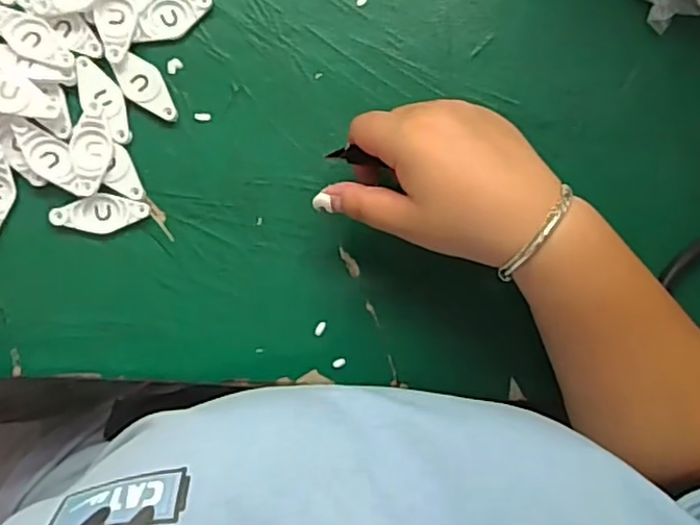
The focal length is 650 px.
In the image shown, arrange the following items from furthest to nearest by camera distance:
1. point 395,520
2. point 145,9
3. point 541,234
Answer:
point 145,9, point 541,234, point 395,520

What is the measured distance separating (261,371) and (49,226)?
152 millimetres

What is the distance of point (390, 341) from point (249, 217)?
11.8cm

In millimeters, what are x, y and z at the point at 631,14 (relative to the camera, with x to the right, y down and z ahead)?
(182, -161, 403)

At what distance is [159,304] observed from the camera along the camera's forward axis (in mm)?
415

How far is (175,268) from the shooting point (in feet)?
1.351

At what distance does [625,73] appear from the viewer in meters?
0.408

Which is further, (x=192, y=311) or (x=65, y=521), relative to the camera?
(x=192, y=311)

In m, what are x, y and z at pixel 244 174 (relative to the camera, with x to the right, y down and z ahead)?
(-0.064, -0.054, 0.410)

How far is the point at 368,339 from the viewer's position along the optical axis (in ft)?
1.377

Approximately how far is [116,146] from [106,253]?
64 millimetres

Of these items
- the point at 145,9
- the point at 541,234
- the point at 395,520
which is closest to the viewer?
the point at 395,520

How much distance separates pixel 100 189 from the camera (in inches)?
15.80

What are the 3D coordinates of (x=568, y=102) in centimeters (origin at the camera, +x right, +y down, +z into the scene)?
(14.3, -10.5, 41.4)

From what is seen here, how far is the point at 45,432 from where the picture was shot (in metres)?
0.512

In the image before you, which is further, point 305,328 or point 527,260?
point 305,328

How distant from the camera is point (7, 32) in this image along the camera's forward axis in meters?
0.391

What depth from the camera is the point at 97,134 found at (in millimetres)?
397

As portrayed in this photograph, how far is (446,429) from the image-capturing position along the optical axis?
293 mm

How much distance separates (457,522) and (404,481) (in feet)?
0.087

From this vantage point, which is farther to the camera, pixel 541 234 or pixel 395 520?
pixel 541 234

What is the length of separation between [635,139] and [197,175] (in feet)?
0.921

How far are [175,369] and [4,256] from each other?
11.9 cm
